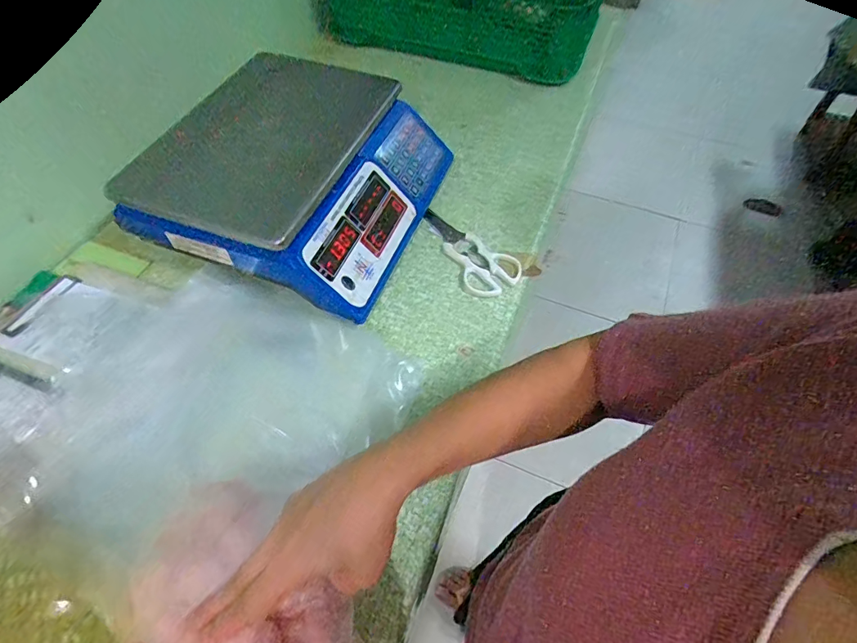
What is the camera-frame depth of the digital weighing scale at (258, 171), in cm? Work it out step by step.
Edge pixels: (114, 175), (386, 283)
Real size across the line of sight ≈ 39.3 cm
Apparent size = √((386 − 114)² + (283 − 175)²) = 293 px
Focal length ≈ 460 px
Depth = focal length × real size / apparent size = 460 × 39.3 / 293 = 61.7 cm
